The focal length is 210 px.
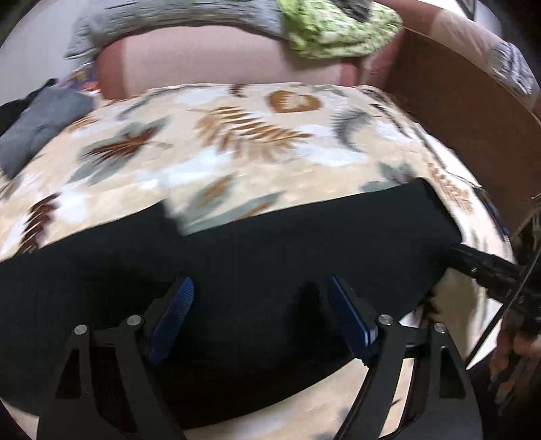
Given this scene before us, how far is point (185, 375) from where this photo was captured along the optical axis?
90mm

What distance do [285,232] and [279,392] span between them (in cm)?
11.1

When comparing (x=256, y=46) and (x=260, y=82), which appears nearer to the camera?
(x=256, y=46)

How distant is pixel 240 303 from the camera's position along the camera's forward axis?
0.391 feet

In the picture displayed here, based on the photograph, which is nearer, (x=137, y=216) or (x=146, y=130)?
(x=137, y=216)

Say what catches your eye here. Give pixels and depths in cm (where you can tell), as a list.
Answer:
- brown wooden board (456,111)
- grey pillow (175,17)
- leaf-patterned blanket (237,152): 23.4 cm
- pink headboard cushion (219,61): 40.6 cm
- green patterned cloth (338,30)
- black pants (271,243): 14.6 cm

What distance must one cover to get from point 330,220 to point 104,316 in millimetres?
185

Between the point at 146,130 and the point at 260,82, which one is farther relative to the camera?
the point at 260,82

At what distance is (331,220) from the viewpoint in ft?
0.54

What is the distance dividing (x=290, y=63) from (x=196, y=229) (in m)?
0.55

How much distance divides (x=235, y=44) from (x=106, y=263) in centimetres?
55.0

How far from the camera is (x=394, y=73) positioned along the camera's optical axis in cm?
52.7

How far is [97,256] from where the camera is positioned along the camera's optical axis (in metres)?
0.12

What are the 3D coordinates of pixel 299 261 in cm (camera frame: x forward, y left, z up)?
(14.1, -2.8, -2.8)

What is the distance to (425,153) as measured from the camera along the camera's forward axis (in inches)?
13.07

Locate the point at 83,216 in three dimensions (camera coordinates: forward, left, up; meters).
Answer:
(0.153, 0.176, 0.005)

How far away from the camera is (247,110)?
311mm

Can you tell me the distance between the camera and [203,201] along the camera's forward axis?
184 mm
